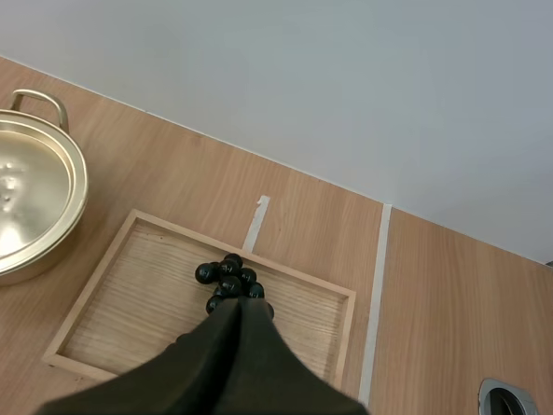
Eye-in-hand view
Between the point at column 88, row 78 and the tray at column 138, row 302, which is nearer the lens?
tray at column 138, row 302
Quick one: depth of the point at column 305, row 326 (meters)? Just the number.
0.381
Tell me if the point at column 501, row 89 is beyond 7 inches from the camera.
yes
